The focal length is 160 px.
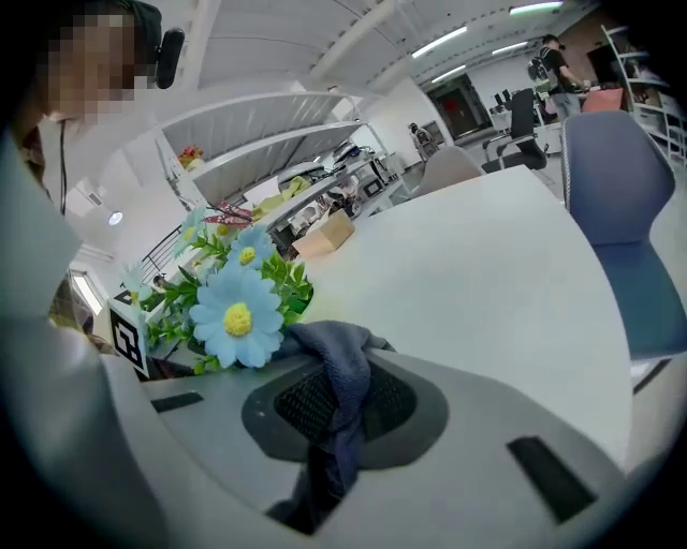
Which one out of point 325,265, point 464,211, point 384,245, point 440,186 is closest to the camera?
point 464,211

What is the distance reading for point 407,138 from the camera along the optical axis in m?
4.065

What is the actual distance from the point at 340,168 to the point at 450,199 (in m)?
1.102

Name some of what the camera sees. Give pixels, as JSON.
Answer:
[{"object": "flowers", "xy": [238, 317]}, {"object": "dark grey-blue cloth", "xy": [337, 374]}]

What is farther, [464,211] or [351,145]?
[351,145]

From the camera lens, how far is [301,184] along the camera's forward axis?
96.7cm

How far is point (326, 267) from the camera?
0.407 meters

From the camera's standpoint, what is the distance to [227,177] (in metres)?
0.832

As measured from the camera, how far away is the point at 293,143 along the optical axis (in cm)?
107.0

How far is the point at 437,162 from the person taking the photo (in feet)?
2.640

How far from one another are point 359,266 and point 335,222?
22.4 cm

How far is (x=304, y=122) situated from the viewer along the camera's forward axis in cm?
154.4

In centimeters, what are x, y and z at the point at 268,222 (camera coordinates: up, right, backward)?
(25.7, -42.3, -79.9)

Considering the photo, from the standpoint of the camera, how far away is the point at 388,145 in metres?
4.437

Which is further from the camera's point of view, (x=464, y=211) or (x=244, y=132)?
(x=244, y=132)

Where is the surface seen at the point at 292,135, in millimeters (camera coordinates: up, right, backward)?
(941, -387, -906)

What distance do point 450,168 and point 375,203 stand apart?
763 millimetres

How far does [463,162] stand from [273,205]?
1171mm
